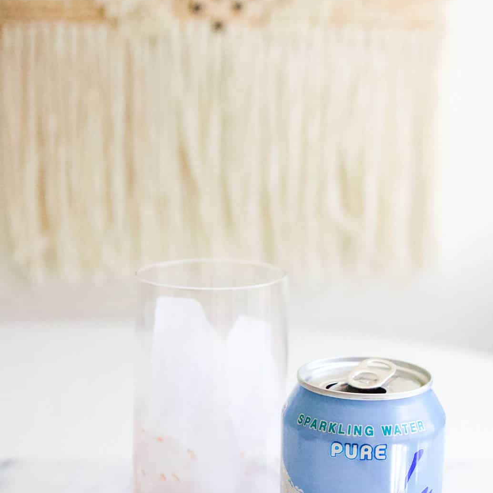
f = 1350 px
What's the depth to the glass rim (cm)?
about 61.5cm
Quick one: depth of the tall glass tumbler (cm)?
about 57.7cm
need distance the glass rim at pixel (213, 262) to the tall glass tumbler at pixel (207, 432)
In cm, please.
about 8.4cm
